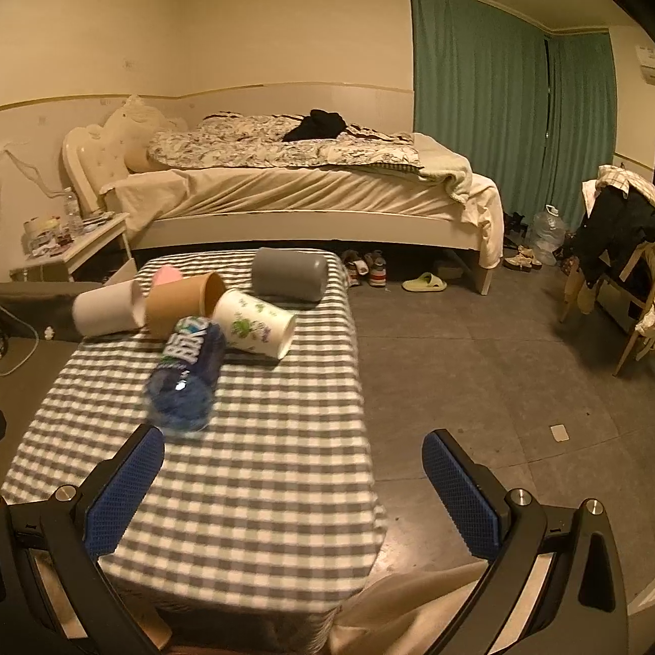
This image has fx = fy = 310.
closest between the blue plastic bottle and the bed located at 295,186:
the blue plastic bottle
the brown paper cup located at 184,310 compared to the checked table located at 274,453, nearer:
the checked table
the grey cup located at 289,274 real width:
7.5cm
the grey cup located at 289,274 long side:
10.9cm
